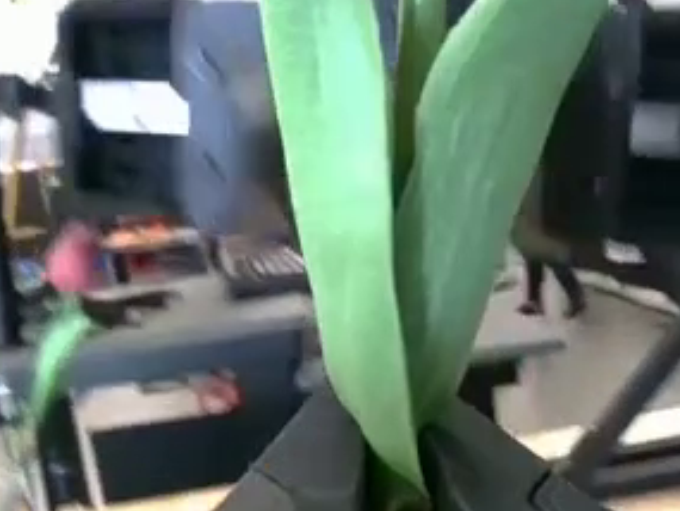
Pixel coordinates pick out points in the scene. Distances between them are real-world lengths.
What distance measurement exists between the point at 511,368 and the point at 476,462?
100.0cm

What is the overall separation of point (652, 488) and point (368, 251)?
0.702m

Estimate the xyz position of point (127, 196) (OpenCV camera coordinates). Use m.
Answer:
(-0.059, -0.016, 0.214)

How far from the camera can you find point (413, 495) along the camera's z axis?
8.5 cm

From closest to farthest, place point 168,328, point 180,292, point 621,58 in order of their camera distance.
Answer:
point 621,58 → point 168,328 → point 180,292

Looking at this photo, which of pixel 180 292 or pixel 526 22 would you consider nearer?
pixel 526 22

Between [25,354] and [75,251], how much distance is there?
57.3 cm

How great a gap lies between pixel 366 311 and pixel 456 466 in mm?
18

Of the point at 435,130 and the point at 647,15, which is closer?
the point at 435,130

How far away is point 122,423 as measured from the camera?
1.484m

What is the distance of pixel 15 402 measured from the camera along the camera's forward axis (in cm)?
101.1

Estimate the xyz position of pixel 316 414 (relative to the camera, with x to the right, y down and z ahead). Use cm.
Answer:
(-0.3, 1.9, 9.0)

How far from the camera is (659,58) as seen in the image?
192mm

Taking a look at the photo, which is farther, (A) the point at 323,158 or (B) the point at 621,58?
(B) the point at 621,58

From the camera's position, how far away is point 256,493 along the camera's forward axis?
6.9 centimetres

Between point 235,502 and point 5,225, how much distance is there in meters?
1.073

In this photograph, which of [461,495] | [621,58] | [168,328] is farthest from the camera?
[168,328]

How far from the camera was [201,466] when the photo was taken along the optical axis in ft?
4.636

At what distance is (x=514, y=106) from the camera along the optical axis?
3.28 inches

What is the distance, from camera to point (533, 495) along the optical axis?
0.070m

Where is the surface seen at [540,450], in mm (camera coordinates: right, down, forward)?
(204, 199, 794)

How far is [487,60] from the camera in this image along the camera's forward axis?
8.2 centimetres

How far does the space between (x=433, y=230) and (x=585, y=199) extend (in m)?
0.114
